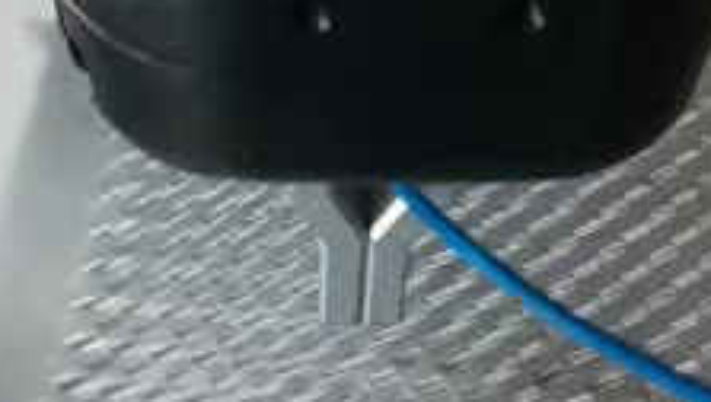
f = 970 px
Input: Measure how far pixel column 148, row 202 and pixel column 227, row 282 are from each other. (Unit: m) Number only.
Output: 0.061
Input: For this image, determine the depth of pixel column 613, row 224. (Unit: m) Number only.
Output: 0.435
Input: depth of pixel column 68, row 221
(Unit: m) Number only.
Output: 0.471
Input: Find the distance between pixel column 282, row 295 and pixel column 317, row 333. (Unit: m) Number only.
Output: 0.025
Input: Please report the distance between the lens and pixel column 227, row 282. (Unit: m) Number only.
Output: 0.446
Input: How far into the scene is pixel column 148, row 202, counting from the camera (m)? Number only.
Output: 0.470
